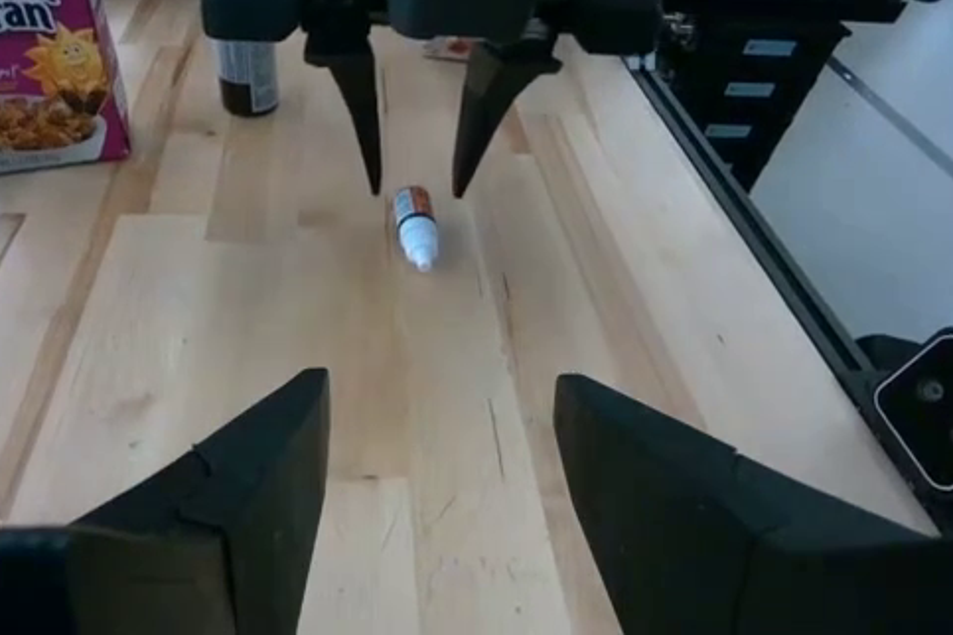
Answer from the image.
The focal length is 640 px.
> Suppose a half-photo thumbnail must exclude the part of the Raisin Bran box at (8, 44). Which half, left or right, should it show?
right
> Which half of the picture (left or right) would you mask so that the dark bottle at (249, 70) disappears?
left
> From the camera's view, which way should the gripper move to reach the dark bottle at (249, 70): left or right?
left
